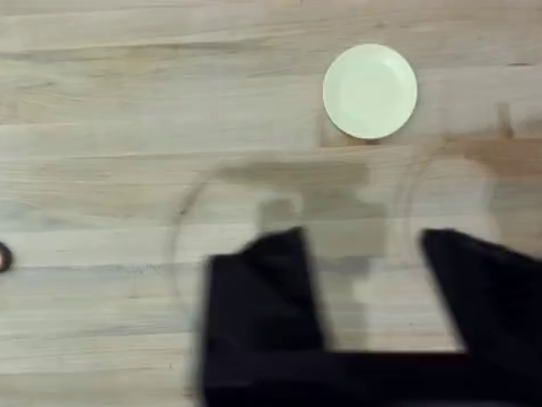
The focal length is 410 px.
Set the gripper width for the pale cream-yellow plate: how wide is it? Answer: 11 cm, roughly.
